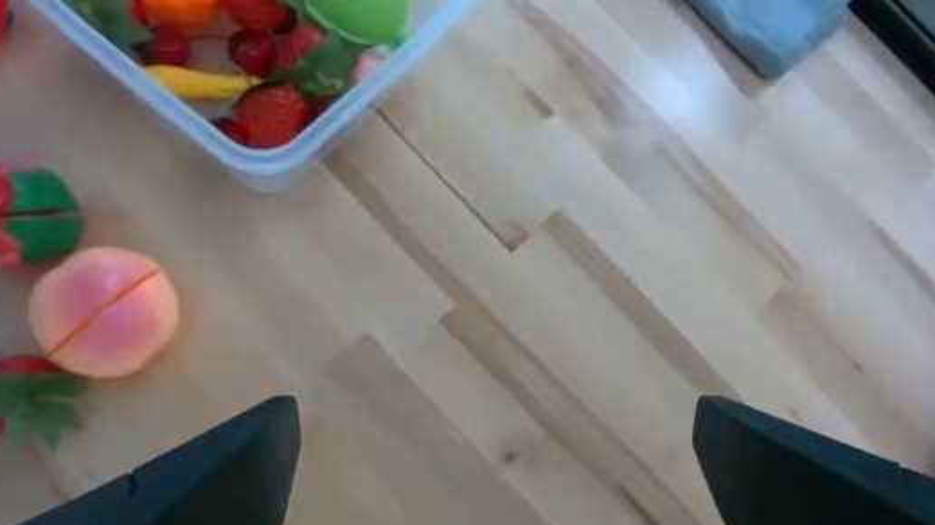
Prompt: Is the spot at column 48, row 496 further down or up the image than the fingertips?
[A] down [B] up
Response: A

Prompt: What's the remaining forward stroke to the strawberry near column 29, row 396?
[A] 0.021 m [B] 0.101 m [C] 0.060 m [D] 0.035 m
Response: B

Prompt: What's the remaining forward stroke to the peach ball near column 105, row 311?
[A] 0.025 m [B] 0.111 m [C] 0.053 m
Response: B

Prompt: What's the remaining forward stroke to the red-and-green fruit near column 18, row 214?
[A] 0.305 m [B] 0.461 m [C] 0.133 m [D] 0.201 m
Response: C

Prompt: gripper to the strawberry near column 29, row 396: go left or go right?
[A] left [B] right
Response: A

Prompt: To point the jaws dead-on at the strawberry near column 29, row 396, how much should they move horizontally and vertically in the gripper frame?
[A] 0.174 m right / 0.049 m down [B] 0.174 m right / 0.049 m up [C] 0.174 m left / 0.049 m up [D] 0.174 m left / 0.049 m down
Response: D

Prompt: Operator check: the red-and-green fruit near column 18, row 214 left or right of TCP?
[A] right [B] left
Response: B

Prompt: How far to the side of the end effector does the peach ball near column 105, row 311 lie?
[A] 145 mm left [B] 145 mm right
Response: A

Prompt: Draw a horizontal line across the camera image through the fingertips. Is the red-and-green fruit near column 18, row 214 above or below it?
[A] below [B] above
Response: B

